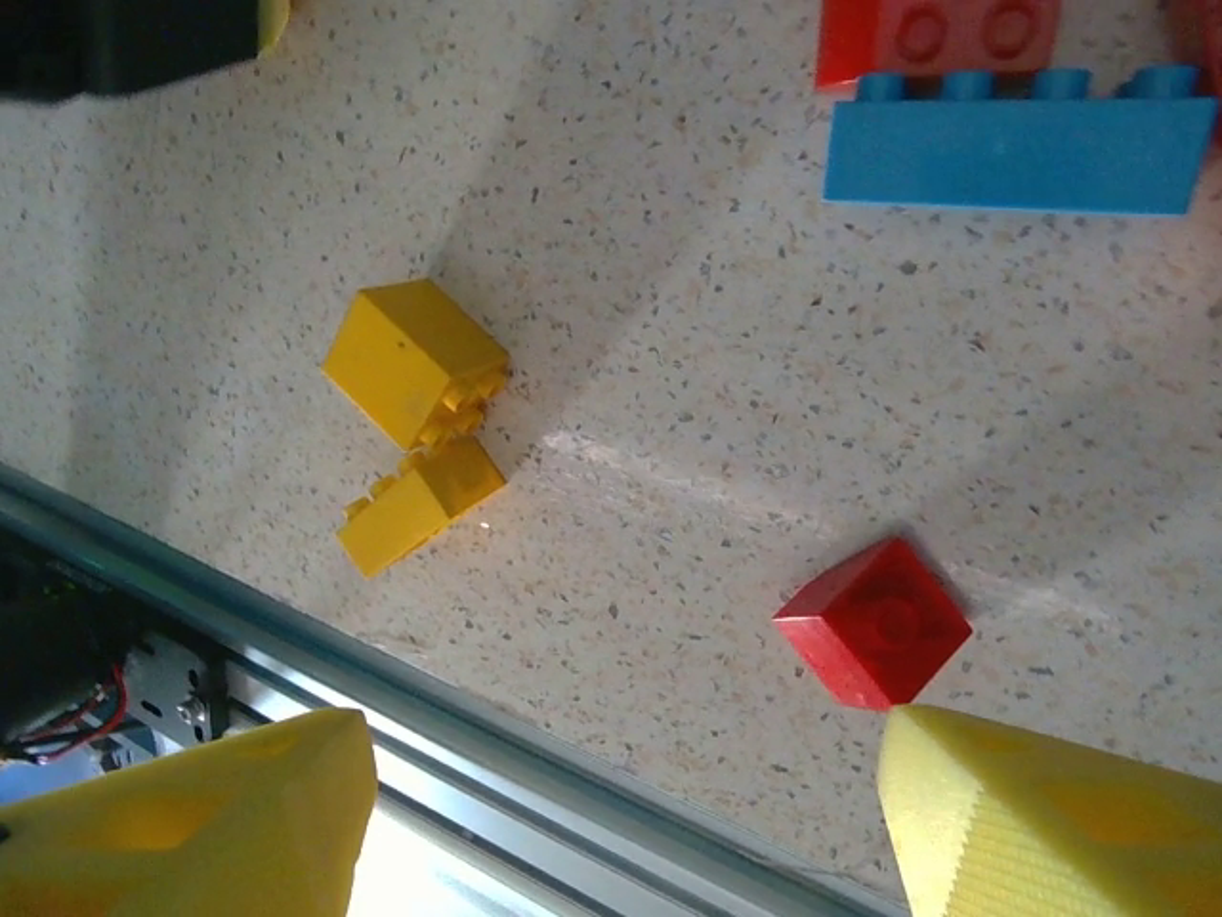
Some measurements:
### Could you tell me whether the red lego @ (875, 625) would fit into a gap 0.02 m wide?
No

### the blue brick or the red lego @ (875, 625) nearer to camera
blue brick

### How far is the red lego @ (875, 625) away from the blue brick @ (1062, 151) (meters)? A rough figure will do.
0.11

